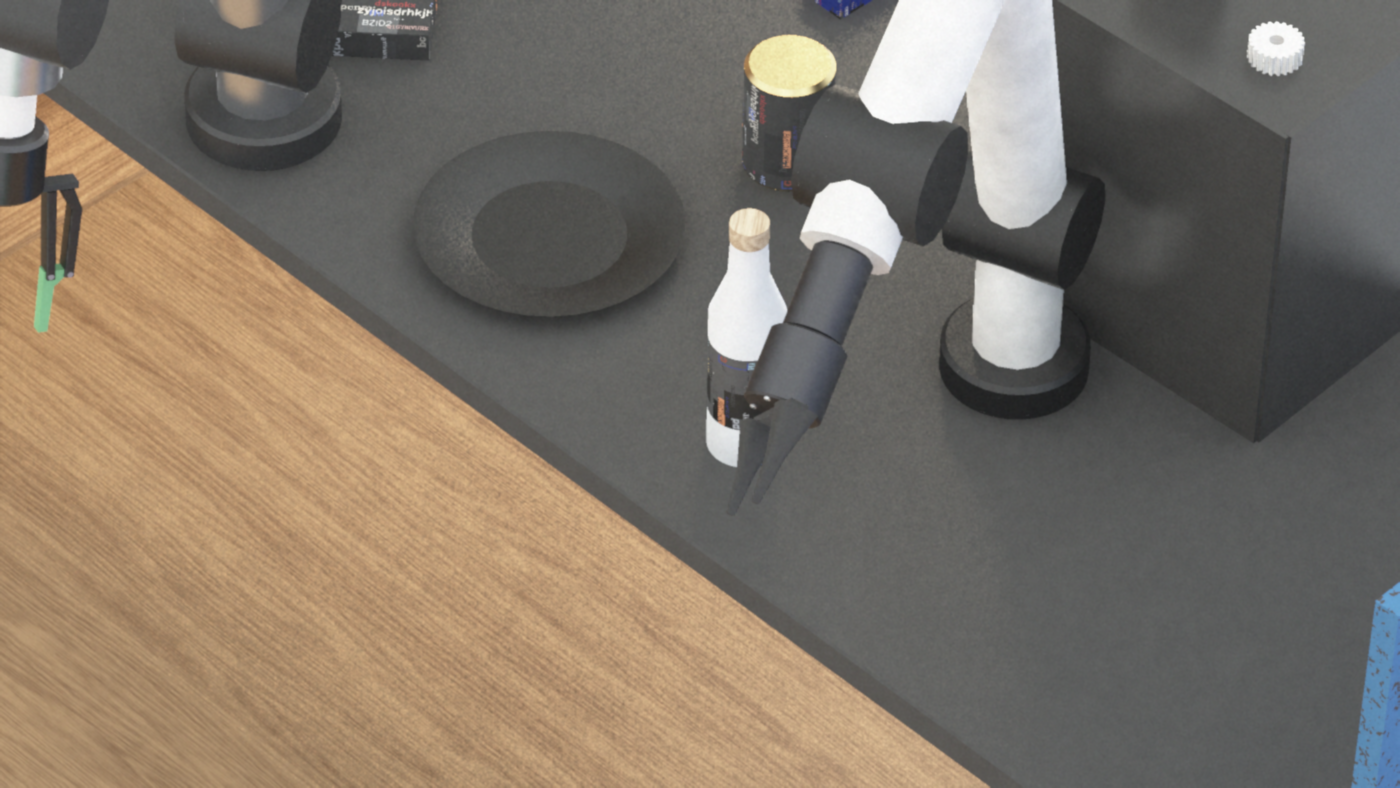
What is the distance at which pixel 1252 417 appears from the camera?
464.0 cm

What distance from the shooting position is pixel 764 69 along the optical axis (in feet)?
15.74

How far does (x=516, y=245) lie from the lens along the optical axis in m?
4.80

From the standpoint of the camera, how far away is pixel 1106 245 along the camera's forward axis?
4659 millimetres

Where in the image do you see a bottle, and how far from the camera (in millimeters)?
(739, 330), 4533 millimeters

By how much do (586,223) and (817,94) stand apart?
0.703ft

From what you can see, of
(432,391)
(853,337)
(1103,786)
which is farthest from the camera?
(432,391)

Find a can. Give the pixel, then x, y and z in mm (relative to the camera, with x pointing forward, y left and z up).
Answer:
(780, 103), at (4787, -64, 232)

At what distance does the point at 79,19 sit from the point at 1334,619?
1.05 m

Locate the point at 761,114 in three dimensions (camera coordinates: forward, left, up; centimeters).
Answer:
(480.4, -4.9, 22.4)

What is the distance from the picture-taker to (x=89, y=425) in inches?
225.99

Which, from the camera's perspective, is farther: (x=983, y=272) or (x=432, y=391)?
(x=432, y=391)

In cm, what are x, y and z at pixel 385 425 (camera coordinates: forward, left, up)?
(574.4, 30.1, -3.0)

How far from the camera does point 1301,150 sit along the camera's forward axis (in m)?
4.46

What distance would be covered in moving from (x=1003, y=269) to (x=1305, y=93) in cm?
28.2

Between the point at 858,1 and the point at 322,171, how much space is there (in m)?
0.48

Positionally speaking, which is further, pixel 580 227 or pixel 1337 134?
pixel 580 227

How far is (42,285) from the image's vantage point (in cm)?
441.4

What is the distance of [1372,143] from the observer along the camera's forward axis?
14.897ft
